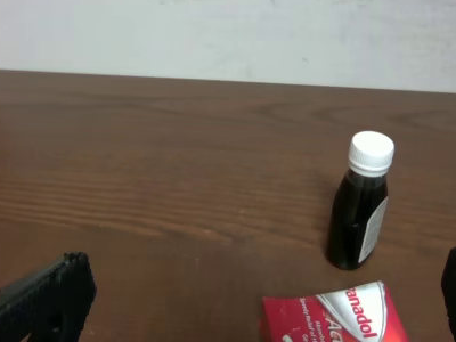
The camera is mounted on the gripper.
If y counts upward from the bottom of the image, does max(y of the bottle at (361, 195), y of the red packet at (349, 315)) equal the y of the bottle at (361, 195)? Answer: Yes.
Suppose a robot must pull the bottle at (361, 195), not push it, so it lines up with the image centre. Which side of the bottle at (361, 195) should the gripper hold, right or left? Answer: Left.
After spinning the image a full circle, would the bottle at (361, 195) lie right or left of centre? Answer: Right.
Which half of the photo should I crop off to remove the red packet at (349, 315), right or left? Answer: Right.
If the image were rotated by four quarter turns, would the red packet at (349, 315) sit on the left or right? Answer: Right.
